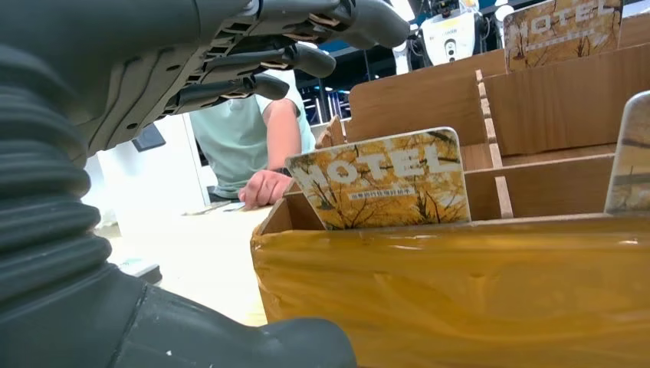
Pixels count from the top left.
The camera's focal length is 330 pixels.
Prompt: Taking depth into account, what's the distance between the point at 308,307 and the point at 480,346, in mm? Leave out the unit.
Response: 65

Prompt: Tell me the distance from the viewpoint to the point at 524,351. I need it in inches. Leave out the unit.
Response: 4.3

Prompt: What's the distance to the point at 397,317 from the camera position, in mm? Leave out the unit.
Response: 123

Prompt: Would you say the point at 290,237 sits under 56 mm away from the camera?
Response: nope

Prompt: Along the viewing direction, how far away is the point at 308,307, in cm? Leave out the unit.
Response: 13.6

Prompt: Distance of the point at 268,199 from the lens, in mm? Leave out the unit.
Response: 619

